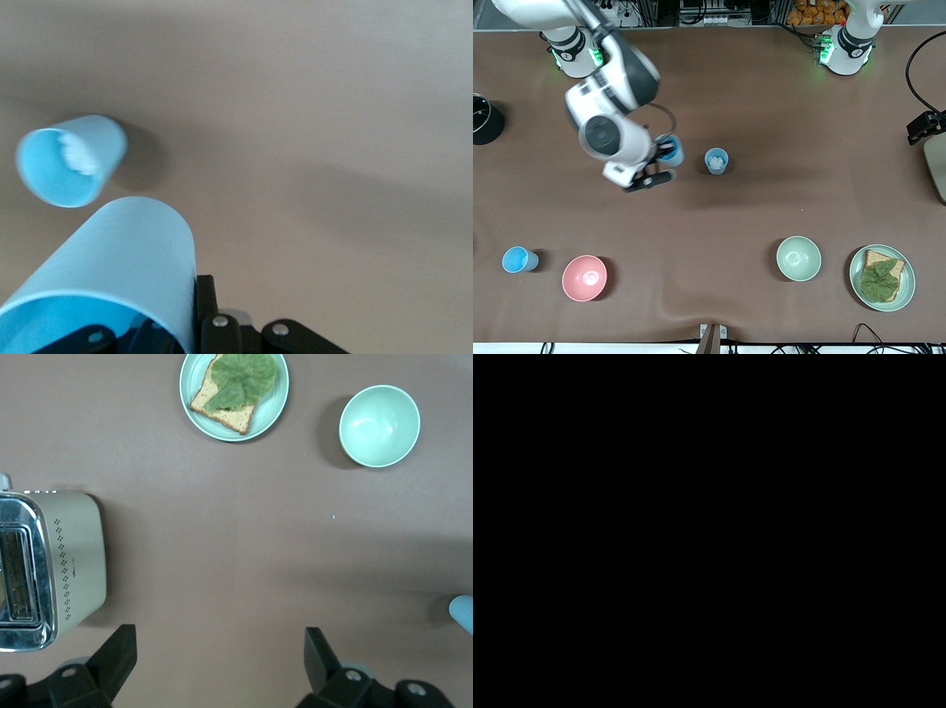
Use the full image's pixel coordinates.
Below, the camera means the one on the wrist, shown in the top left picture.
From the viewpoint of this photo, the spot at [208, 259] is 43 centimetres away.
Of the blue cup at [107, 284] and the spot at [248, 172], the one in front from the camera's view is the blue cup at [107, 284].
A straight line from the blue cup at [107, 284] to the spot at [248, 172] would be 28 centimetres long.
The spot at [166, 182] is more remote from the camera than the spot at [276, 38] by 7 centimetres.
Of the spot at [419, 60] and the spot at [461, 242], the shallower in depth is the spot at [419, 60].
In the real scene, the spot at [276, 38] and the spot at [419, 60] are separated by 13 centimetres, point to point.
